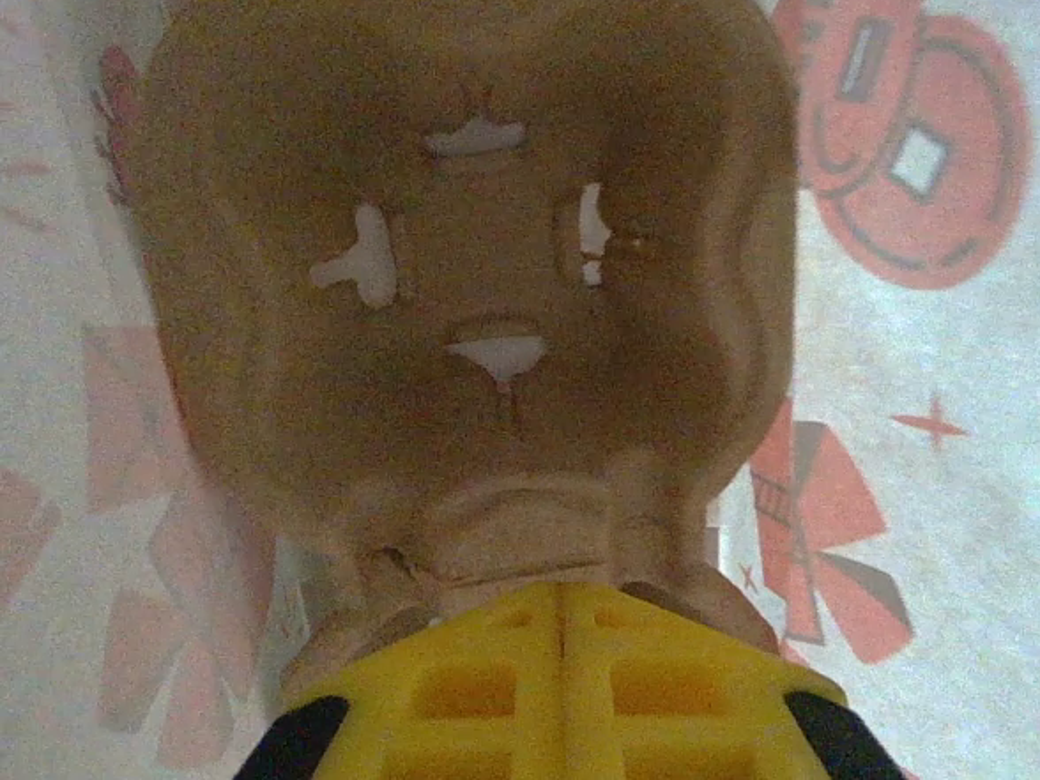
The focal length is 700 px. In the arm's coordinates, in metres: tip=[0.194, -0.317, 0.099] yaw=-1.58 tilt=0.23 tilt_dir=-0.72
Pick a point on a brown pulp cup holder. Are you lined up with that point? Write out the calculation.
Brown pulp cup holder: at (462, 269)
Where the gripper would land: (544, 553)
Gap right in the picture ~ -0.010 m
Gap up in the picture ~ 0.040 m
Picture right, in the arm's axes = (cos(yaw), sin(yaw)) = (cos(-1.58), sin(-1.58)) = (-0.009, -1.000)
Picture up, in the arm's axes = (-sin(yaw), cos(yaw)) = (1.000, -0.009)
Move = gap right * picture right + gap up * picture up = -0.010 * (-0.009, -1.000) + 0.040 * (1.000, -0.009) = (0.040, 0.010) m
Target = tip + move = (0.194, -0.317) + (0.040, 0.010) = (0.234, -0.307) m
Distance to move = sqrt(0.040**2 + 0.010**2) = 0.041 m
Lined up (within 0.02 m)? 0.041 >= 0.02, so no
